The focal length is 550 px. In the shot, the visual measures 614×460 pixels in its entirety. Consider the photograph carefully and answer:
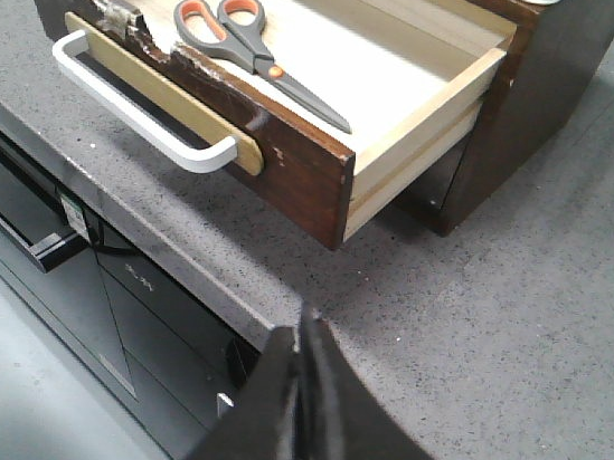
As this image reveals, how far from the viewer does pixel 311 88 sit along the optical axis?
412 millimetres

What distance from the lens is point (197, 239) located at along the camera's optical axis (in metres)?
0.460

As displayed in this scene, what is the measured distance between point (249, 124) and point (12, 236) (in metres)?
0.561

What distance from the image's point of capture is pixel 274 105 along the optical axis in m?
0.289

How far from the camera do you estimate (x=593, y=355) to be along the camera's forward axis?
0.425 meters

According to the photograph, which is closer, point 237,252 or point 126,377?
point 237,252

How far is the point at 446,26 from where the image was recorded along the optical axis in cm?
44.6

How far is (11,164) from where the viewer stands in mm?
785

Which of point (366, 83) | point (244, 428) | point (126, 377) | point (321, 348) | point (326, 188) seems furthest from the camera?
point (126, 377)

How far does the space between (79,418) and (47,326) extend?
259 mm

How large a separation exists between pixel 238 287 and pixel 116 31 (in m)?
0.204

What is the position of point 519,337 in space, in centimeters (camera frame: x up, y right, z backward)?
(-8.2, 16.2, -42.9)

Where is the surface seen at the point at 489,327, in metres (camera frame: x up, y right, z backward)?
(-0.075, 0.140, -0.432)

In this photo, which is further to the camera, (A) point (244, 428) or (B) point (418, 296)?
(B) point (418, 296)

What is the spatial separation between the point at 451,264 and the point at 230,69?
0.789 ft

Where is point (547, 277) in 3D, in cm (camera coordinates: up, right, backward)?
(-4.0, 20.1, -47.1)

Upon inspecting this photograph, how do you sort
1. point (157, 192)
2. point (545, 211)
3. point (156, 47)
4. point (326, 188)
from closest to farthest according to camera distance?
1. point (326, 188)
2. point (156, 47)
3. point (157, 192)
4. point (545, 211)

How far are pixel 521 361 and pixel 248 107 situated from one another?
0.276 m

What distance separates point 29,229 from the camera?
732 mm

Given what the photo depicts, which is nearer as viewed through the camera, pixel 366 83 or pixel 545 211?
pixel 366 83

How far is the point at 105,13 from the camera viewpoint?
1.140 ft

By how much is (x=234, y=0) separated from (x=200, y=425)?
1.967ft

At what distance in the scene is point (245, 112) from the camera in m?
0.302
